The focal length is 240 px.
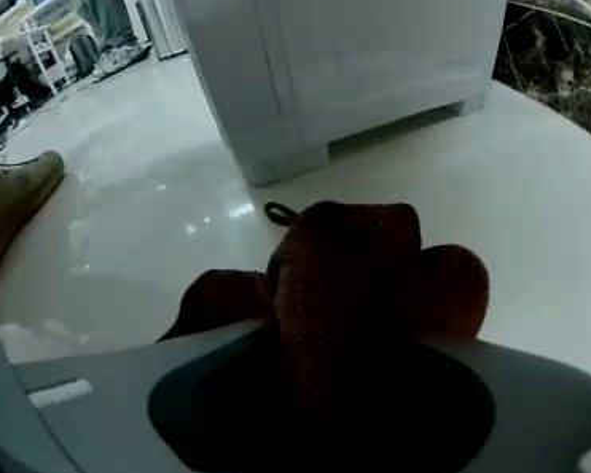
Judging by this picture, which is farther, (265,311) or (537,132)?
(537,132)

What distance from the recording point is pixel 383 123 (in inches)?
7.26

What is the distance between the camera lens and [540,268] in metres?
0.106

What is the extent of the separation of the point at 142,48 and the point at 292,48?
5.036 ft

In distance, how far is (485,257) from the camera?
4.79 inches

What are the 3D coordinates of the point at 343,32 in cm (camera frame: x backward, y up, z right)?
(-12.1, 13.3, 2.9)

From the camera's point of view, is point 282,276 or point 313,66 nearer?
point 282,276

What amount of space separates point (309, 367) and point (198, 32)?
0.173 metres

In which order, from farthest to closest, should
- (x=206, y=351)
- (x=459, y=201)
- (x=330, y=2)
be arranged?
(x=459, y=201)
(x=330, y=2)
(x=206, y=351)

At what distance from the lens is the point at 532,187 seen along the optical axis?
138mm

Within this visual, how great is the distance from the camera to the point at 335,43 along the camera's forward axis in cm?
12.6

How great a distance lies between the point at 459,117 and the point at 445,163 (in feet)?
0.297

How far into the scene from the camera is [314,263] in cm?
8.8

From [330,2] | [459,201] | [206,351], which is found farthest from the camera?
[459,201]

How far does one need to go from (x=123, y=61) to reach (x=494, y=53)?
162.5 cm

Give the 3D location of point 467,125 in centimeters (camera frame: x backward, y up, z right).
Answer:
(-19.5, 11.2, 17.9)

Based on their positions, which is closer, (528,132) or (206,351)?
(206,351)

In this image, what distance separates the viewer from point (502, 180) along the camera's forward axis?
149mm

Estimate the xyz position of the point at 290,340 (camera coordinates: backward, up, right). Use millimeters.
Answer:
(-85, -37, -2)

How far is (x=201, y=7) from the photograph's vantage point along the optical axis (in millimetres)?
93

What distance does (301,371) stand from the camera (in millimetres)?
83

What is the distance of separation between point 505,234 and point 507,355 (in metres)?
0.109

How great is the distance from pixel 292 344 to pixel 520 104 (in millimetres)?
368
